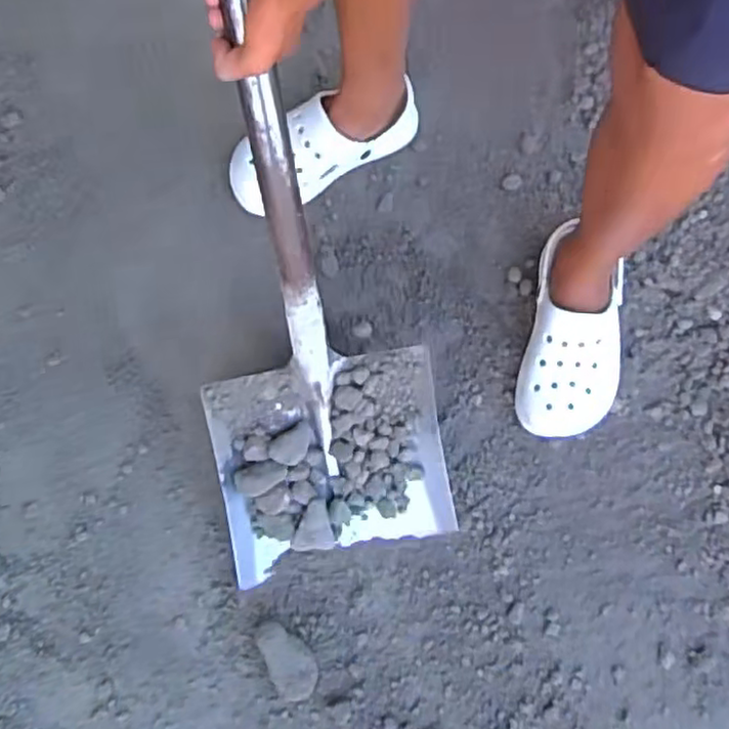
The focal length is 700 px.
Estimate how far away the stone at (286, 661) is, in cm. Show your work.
Edge pixels: (271, 621), (303, 701)
Real span ≈ 8.8 cm
Span in pixels = √((303 − 271)² + (701 − 621)²) = 86 px
Depth = focal length × real span / span in pixels = 700 × 8.8 / 86 = 71.6 cm
